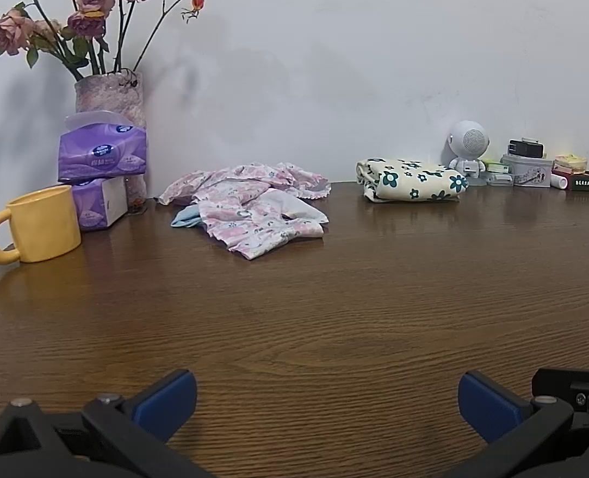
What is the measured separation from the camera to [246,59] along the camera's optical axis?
28.35 inches

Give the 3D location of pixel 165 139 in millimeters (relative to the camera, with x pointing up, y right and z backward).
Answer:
(197, -251, -747)

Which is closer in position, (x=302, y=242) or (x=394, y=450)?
(x=394, y=450)

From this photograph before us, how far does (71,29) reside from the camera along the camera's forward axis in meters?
0.490

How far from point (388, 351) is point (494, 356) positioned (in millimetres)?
67

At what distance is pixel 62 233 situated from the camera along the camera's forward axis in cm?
44.7

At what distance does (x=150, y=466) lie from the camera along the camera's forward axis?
0.063m

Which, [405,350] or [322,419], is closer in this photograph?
[322,419]

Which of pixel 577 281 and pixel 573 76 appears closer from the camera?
pixel 577 281

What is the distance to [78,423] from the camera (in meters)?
0.081

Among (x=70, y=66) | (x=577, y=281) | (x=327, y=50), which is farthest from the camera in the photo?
(x=327, y=50)

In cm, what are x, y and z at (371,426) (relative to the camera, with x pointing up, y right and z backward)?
(-8.8, 3.5, -17.3)

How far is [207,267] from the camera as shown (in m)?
0.381

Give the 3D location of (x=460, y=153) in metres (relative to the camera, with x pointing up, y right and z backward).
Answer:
(0.179, 0.331, -0.759)

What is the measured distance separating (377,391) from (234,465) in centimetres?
8.5

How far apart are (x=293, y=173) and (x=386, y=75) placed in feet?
0.972

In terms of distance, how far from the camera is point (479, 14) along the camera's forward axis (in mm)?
723

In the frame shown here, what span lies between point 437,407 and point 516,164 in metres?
0.743

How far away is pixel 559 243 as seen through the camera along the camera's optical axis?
0.411 metres

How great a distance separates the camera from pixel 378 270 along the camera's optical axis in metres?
0.354

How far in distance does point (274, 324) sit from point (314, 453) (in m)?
0.121

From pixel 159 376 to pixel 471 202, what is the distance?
0.544m

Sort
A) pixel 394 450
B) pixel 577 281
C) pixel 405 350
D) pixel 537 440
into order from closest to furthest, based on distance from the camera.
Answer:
pixel 537 440 → pixel 394 450 → pixel 405 350 → pixel 577 281
